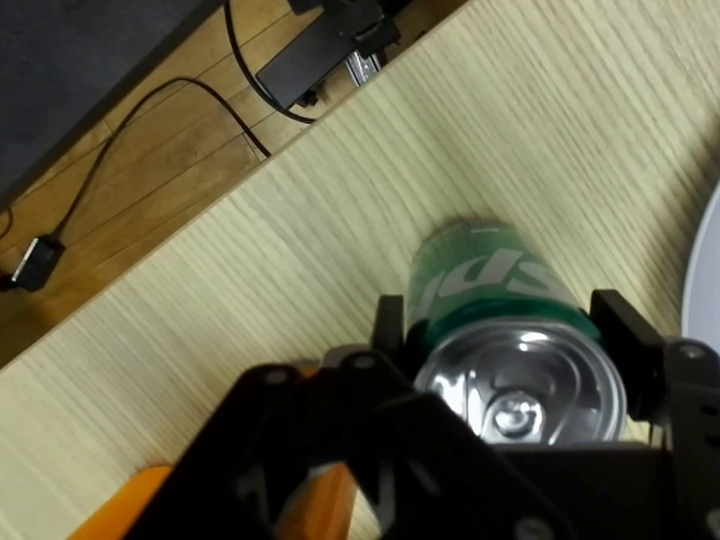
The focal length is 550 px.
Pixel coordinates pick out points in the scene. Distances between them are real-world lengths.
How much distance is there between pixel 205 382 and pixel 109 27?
0.16 m

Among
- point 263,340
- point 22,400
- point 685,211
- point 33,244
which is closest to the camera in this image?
point 685,211

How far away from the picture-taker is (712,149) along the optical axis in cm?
20.8

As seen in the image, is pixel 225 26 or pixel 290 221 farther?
pixel 225 26

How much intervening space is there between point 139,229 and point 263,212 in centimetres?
90.3

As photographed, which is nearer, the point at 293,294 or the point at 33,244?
the point at 293,294

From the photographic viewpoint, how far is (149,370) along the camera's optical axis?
275 millimetres

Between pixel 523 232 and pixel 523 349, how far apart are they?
107 millimetres

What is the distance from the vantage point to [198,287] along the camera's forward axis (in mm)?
258

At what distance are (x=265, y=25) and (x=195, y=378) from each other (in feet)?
2.63

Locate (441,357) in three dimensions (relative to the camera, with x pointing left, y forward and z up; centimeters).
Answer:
(-2.0, 13.5, -2.2)

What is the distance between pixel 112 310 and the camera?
0.877 ft

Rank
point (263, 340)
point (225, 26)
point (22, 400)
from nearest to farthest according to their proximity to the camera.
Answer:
point (263, 340) → point (22, 400) → point (225, 26)

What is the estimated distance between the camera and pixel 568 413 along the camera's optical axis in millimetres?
135

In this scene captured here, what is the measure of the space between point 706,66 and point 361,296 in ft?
0.54

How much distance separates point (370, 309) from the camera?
249 millimetres

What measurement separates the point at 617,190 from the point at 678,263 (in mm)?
42

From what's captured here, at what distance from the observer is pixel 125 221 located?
106.5 cm

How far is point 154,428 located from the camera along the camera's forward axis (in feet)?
0.93

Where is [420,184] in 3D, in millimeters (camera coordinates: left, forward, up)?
(-26, 229, 36)

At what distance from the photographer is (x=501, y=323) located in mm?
132

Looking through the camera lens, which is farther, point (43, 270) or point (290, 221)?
point (43, 270)

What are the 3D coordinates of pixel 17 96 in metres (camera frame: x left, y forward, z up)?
(0.132, 0.223, 0.067)
